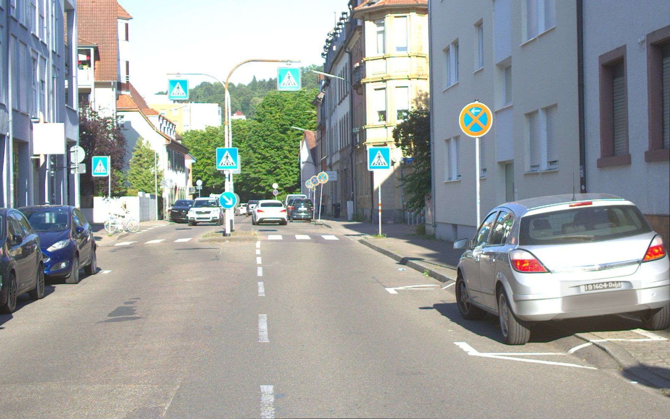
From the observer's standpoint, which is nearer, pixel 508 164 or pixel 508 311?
pixel 508 311

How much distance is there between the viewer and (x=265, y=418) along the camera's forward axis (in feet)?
27.1

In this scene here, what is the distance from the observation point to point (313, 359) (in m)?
11.3

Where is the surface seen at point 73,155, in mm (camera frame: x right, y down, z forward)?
(-10119, -1915, 46686)

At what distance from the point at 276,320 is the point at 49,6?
28778 mm

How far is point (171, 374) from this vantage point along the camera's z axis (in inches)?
407

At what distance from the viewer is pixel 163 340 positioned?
12.9 m

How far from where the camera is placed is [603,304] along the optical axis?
1172cm

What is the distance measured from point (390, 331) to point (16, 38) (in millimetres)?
24160

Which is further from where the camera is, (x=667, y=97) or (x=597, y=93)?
(x=597, y=93)

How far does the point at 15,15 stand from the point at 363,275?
16.6m

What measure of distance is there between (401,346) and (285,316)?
334 cm

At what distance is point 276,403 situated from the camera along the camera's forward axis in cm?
885

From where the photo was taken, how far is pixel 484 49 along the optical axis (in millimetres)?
31558

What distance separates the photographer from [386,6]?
5900cm

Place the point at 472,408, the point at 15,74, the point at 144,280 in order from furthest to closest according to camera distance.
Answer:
the point at 15,74 → the point at 144,280 → the point at 472,408

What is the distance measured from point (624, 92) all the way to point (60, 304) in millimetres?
9652

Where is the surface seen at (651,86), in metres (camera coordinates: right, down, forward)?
(4.71, -1.74, 17.67)

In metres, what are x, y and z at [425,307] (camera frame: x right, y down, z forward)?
(1.31, 1.44, 16.91)

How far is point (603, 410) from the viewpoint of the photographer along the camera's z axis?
8681 millimetres

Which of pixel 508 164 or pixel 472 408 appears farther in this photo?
pixel 508 164

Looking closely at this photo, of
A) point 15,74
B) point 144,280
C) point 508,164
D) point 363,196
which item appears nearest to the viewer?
point 144,280

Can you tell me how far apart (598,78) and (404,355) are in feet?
34.0
